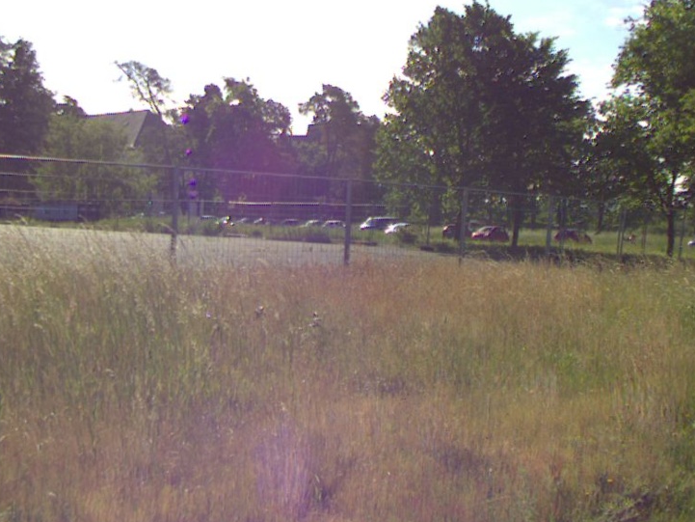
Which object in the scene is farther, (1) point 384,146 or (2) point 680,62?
(1) point 384,146

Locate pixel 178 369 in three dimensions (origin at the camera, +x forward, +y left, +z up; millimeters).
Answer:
(5470, 983, -604)

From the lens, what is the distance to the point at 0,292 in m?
6.77

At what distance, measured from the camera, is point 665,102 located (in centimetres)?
3950

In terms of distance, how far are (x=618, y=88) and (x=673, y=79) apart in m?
2.92

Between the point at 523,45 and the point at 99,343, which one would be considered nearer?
the point at 99,343

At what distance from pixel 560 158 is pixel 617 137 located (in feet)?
17.0

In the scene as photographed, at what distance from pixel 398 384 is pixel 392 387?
70 cm

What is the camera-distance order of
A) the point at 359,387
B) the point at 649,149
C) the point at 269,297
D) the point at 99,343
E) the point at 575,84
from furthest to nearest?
the point at 575,84 > the point at 649,149 > the point at 269,297 > the point at 359,387 > the point at 99,343

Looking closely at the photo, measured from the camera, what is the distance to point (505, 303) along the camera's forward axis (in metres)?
9.92

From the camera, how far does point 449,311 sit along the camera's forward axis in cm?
939

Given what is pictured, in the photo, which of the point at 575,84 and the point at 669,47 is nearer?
the point at 669,47

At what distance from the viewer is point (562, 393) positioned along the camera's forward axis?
663 centimetres

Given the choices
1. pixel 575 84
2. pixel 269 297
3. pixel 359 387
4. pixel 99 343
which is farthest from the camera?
pixel 575 84

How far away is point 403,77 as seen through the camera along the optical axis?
4748cm

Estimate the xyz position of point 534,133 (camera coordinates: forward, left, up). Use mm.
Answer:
(44680, -8169, 5497)

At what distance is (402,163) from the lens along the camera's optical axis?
48383mm

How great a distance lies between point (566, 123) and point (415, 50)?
7.70m

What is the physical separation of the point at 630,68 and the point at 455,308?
3463 centimetres

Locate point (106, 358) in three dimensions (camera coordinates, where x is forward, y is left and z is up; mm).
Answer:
(5797, 1496, -586)

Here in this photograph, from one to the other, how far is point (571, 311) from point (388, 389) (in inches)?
146

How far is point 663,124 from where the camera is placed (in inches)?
1548

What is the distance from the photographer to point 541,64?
148 ft
